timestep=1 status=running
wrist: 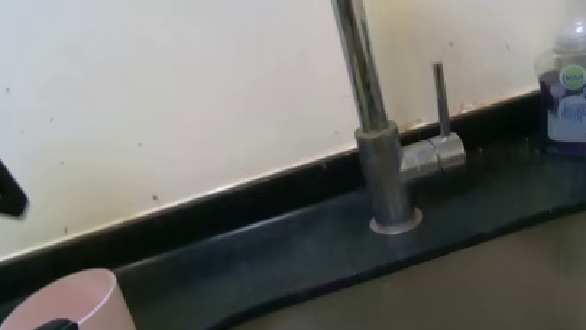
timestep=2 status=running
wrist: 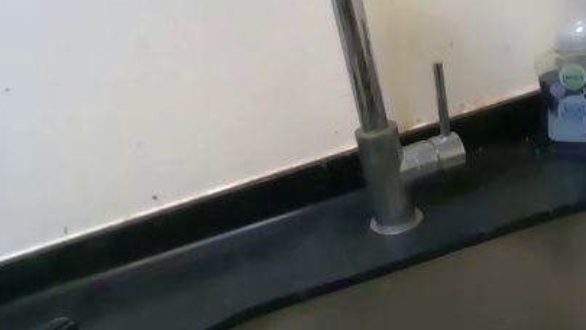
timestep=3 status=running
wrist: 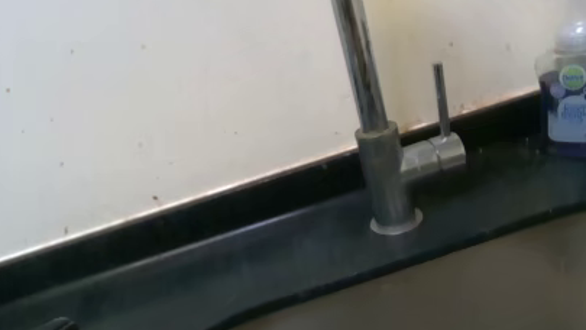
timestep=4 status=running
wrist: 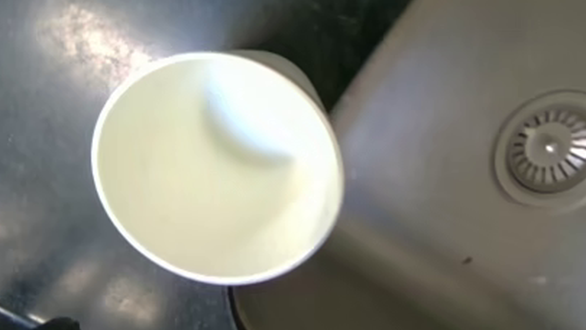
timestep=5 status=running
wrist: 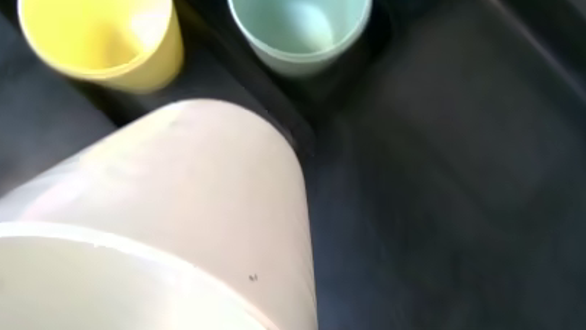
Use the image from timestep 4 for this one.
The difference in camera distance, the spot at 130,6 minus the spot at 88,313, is -7.1 cm.
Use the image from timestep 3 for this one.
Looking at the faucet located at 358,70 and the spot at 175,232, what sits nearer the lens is the faucet located at 358,70.
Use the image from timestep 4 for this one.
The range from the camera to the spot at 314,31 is 21.6 cm.
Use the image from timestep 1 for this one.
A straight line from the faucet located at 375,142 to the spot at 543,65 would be 18.9 cm long.
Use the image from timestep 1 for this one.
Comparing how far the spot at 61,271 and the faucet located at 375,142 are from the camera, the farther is the spot at 61,271.
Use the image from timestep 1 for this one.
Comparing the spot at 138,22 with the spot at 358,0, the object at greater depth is the spot at 138,22.
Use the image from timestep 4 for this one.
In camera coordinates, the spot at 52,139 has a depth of 24.3 cm.
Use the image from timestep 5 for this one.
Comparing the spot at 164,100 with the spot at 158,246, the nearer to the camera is the spot at 158,246.
